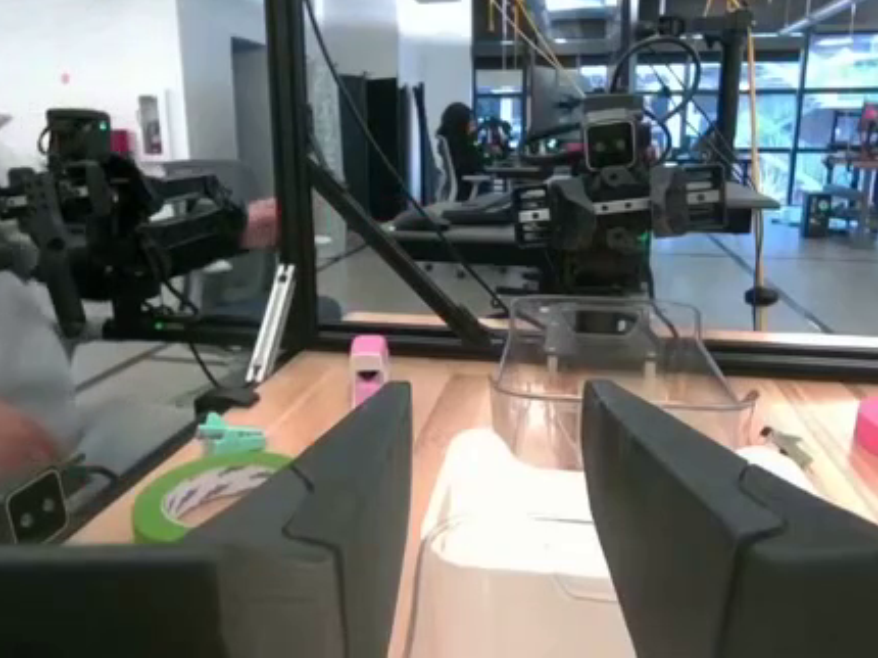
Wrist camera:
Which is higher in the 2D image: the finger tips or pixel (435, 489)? the finger tips
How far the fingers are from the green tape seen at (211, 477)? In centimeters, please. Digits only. 43
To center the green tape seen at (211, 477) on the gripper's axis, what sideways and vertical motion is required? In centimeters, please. 18 left and 24 down
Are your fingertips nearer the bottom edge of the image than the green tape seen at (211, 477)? no
